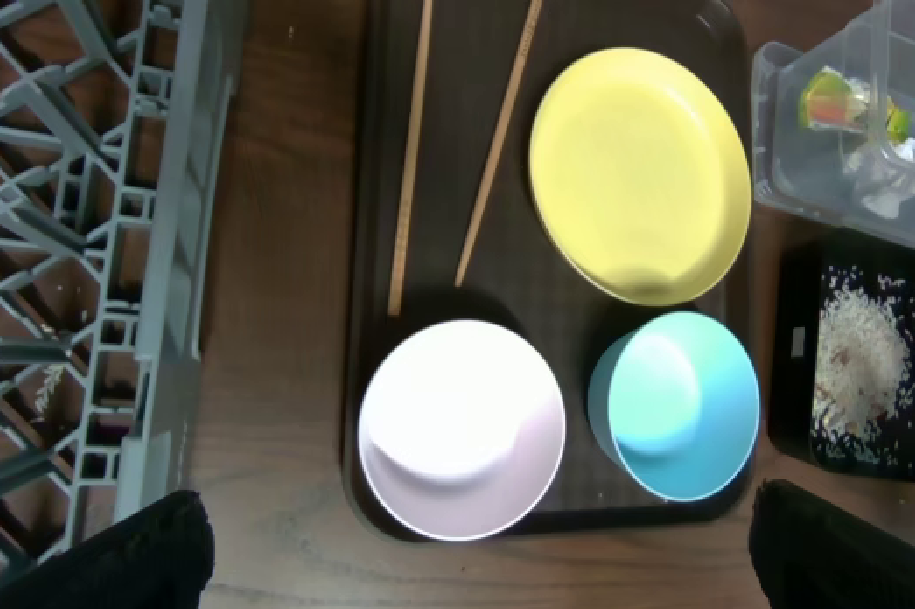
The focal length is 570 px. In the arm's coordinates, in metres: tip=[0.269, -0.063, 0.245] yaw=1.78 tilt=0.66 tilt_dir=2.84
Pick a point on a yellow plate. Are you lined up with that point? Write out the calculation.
Yellow plate: pixel (639, 177)
Going straight down, the gripper lands at: (315, 416)
Error right in the picture ≈ 0.222 m
Error up in the picture ≈ 0.170 m
Picture right, in the arm's axes = (cos(yaw), sin(yaw)) = (cos(1.78), sin(1.78)) = (-0.208, 0.978)
Picture up, in the arm's axes = (-sin(yaw), cos(yaw)) = (-0.978, -0.208)
Move = error right · picture right + error up · picture up = 0.222 · (-0.208, 0.978) + 0.170 · (-0.978, -0.208) = (-0.212, 0.182) m
New position = tip + move = (0.269, -0.063) + (-0.212, 0.182) = (0.057, 0.119) m
Length of the move = √((-0.212)² + 0.182²) = 0.279 m
Lined up (within 0.02 m)? 0.279 ≥ 0.02, so no
